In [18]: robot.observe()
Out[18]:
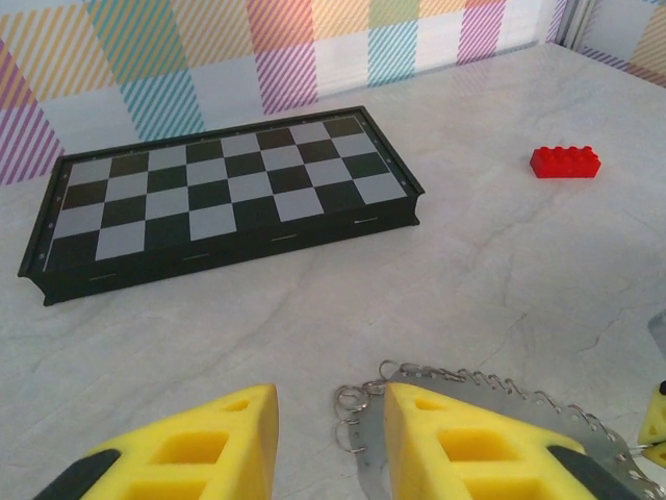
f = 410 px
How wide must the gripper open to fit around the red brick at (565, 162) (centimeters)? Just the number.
3.4

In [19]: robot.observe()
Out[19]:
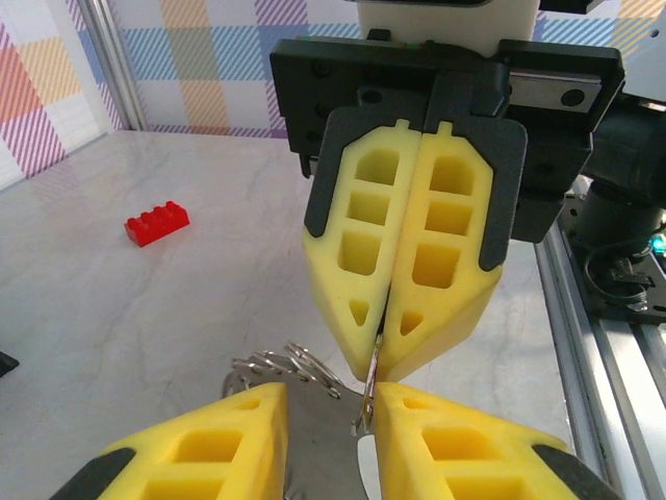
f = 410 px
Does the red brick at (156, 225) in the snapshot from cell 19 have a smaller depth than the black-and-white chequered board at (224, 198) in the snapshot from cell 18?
No

